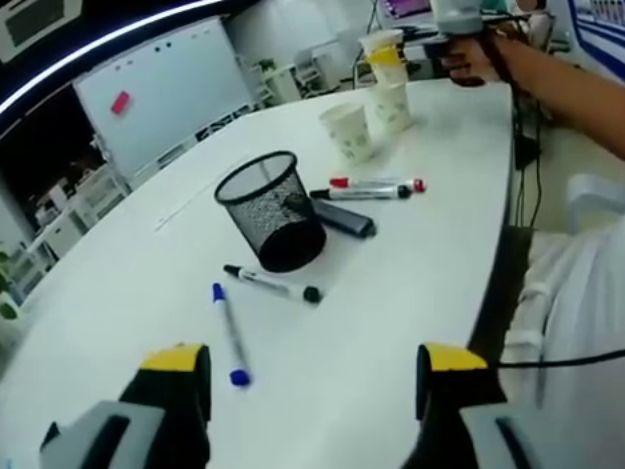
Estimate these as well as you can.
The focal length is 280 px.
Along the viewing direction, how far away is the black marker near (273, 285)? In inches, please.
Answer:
10.6 in
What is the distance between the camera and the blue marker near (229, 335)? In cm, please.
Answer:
23.7 cm
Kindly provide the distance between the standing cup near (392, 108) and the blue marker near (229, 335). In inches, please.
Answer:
16.4 in
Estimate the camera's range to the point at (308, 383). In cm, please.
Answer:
18.9 cm
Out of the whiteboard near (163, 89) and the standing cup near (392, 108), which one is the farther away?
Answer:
The whiteboard
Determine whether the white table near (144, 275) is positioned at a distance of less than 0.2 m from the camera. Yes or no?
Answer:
No
